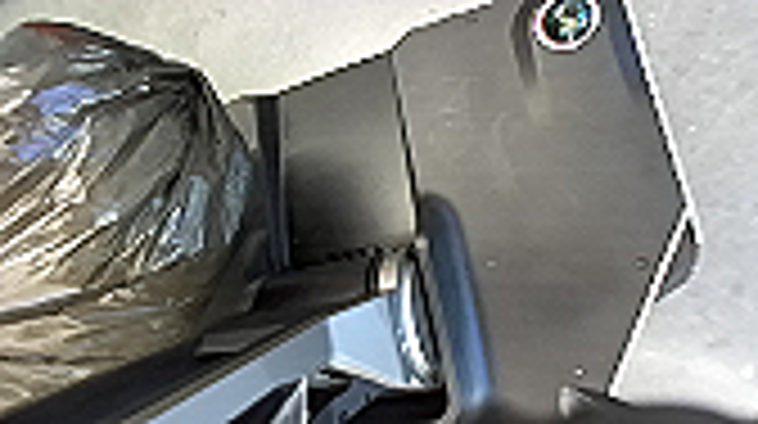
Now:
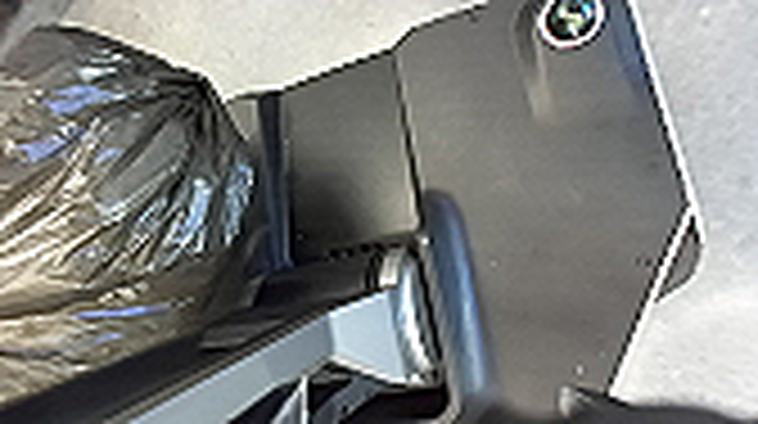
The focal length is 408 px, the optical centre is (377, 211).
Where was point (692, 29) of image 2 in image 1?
[743, 124]
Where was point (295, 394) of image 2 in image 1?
on the gripper
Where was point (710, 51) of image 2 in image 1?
[751, 152]
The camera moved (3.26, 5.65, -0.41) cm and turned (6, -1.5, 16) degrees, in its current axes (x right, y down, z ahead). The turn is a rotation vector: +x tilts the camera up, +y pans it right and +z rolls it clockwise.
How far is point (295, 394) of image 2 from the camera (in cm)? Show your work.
Match in image 1: it moves with the camera, so can't triangulate
Depth ≈ 11.5 cm
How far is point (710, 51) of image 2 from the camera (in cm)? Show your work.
Match in image 1: (751, 152)
Lens distortion: small
Without the rotation = (751, 152) rotated by (-6, 1.5, -16) degrees = (737, 92)
Parallax in y = 92 - 51 = 41 px
Pixels from centre = 92 - 211 = -119 px
Depth = (focal length · move down - pixels from centre · move ahead) / parallax = (408 · 5.65 - (-119) · (-0.41)) / 41 = (2305.2 - 48.79) / 41 = 2256.41 / 41 = 55.0 cm
